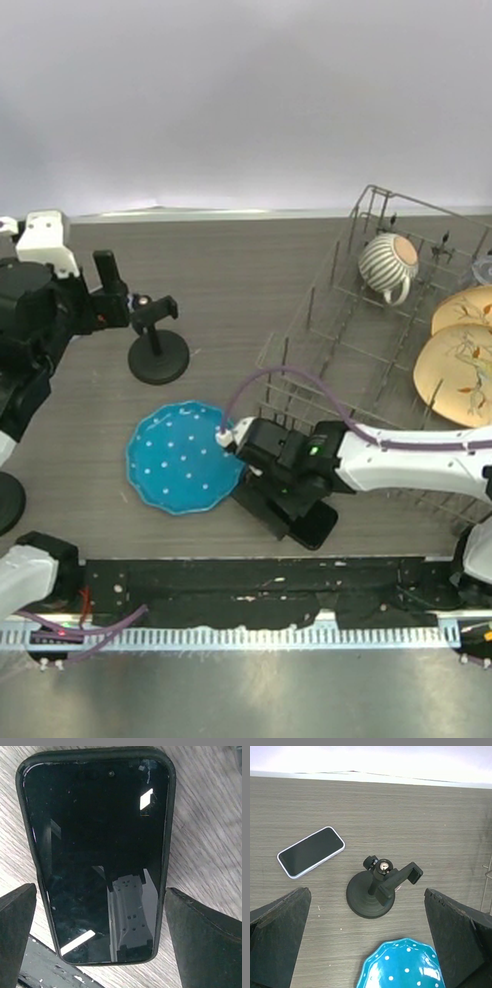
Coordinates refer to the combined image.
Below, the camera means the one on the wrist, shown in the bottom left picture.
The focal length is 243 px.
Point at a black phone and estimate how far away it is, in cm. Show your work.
Location: (96, 838)
Edges: (33, 860), (168, 853)
Size in pixels = √((168 - 33)² + (860 - 853)²) = 135 px
Physical size ≈ 7.7 cm
Depth = focal length × physical size / size in pixels = 243 × 7.7 / 135 = 13.9 cm
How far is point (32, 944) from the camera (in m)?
0.192
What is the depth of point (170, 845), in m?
0.143
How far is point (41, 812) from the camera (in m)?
0.124
